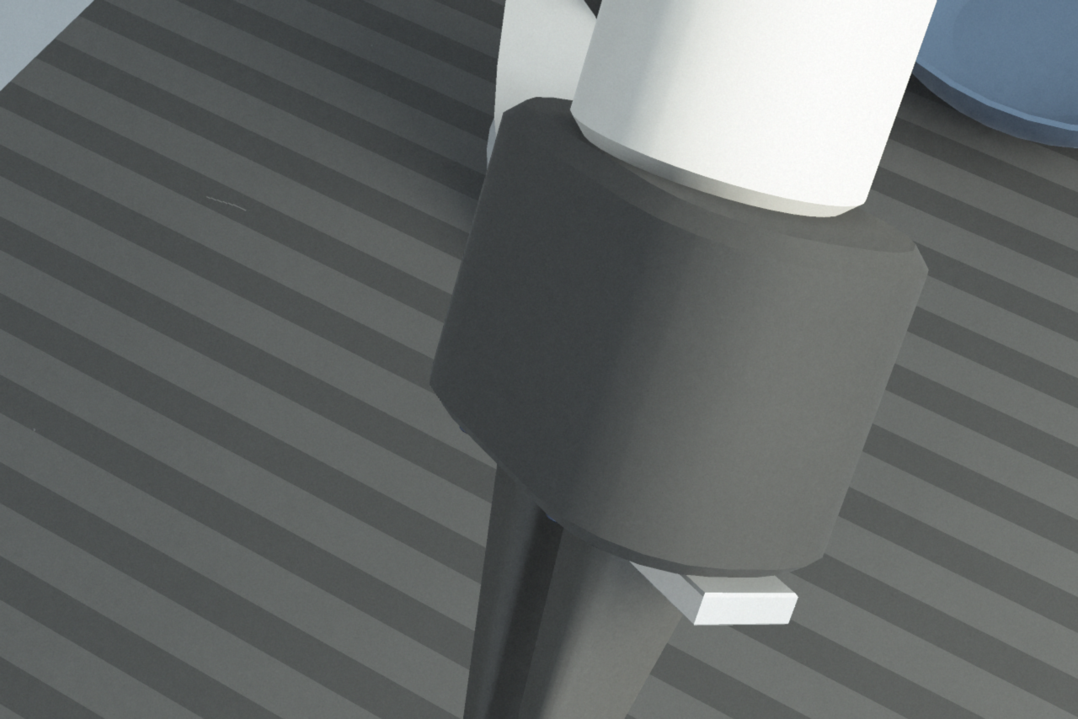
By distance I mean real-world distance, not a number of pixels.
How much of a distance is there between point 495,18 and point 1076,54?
0.252m

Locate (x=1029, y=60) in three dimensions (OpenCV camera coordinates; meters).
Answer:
(0.211, -0.129, 0.716)

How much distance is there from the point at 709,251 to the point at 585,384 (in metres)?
0.031

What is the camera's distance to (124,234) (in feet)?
2.149

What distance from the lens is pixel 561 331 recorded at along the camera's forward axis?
0.272 m

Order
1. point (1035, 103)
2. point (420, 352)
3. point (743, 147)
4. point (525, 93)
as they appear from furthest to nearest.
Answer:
point (1035, 103) → point (420, 352) → point (525, 93) → point (743, 147)

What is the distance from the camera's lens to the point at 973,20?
2.391 feet

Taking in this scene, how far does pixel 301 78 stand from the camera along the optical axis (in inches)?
27.71

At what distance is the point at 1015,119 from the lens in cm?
63.7

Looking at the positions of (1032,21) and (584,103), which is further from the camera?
(1032,21)

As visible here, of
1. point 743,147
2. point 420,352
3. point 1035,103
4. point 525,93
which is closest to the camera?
point 743,147

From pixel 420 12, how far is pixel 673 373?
501 mm

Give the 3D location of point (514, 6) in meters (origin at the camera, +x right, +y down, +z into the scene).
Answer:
(-0.008, -0.117, 0.553)

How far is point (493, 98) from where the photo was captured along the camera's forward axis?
2.299 ft

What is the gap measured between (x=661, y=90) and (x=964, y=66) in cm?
48.7

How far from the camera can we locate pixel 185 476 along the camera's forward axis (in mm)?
595

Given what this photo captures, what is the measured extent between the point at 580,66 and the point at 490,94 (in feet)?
0.492

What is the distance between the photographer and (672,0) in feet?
0.851

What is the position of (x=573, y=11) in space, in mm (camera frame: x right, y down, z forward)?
(12, -115, 552)

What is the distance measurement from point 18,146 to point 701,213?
49.1cm

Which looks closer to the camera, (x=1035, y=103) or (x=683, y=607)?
(x=683, y=607)

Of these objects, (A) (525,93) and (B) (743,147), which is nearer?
(B) (743,147)

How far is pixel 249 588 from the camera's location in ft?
1.873
